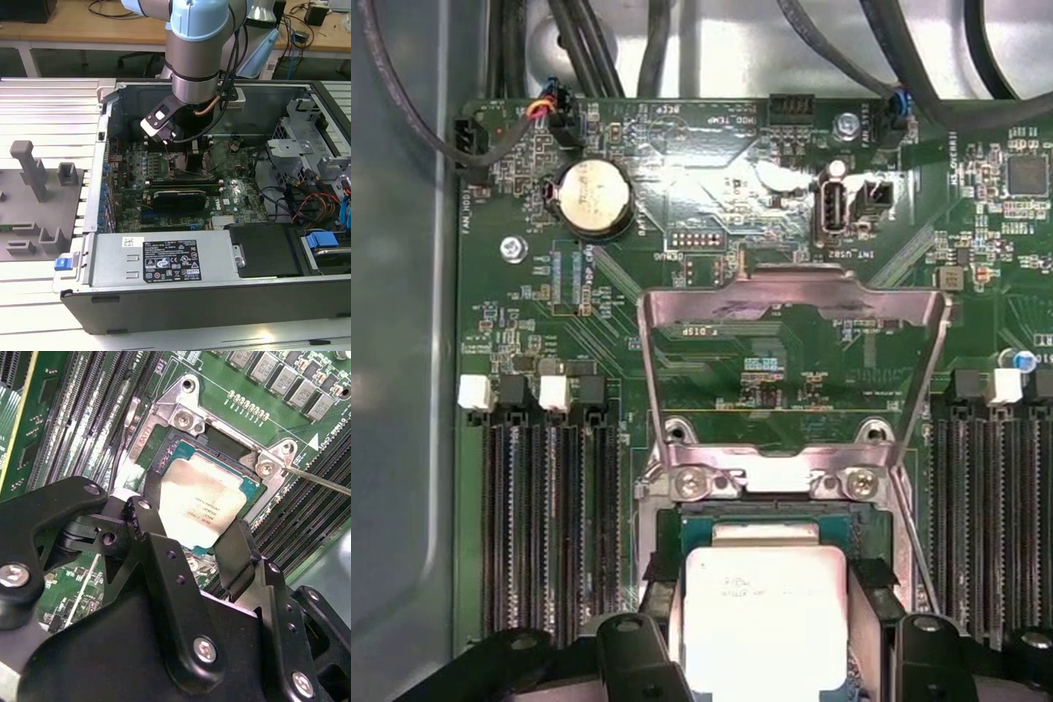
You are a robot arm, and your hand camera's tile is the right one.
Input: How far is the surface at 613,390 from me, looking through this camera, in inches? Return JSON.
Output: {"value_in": 7}
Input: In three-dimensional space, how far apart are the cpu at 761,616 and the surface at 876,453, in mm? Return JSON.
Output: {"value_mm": 53}
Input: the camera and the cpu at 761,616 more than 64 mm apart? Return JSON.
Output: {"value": true}
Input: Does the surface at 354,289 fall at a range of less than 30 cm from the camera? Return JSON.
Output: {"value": true}
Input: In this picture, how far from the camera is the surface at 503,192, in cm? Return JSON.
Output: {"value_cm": 17}
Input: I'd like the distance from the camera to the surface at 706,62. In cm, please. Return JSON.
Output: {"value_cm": 18}
